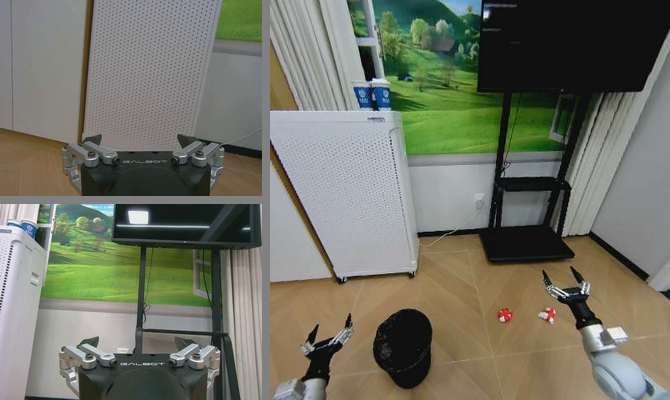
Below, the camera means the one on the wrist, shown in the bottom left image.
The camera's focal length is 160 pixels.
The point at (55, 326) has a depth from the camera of 1205 mm.
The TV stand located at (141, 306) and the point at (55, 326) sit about 671 mm from each other.
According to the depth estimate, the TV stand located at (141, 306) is 1091 mm from the camera.
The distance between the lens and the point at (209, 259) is 1272 mm.
